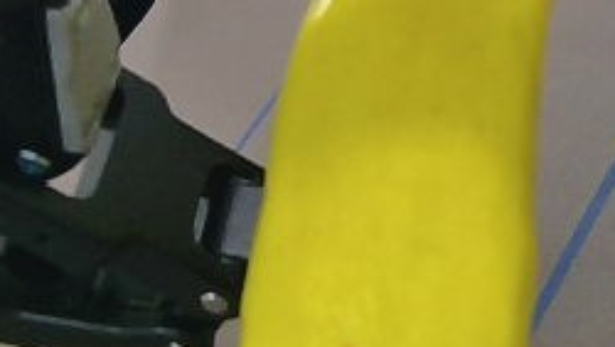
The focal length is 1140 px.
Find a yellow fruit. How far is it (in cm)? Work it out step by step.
Position in the image: (387, 311)
Endpoints: (247, 300), (529, 326)
Size in the image = sqrt((529 - 247)^2 + (326 - 300)^2) = 283 px
Physical size: about 3.3 cm
Distance from the camera = focal length * physical size / size in the image = 1140 * 3.3 / 283 = 13.3 cm
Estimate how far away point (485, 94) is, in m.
0.139
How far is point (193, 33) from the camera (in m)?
1.248
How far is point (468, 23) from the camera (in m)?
0.142
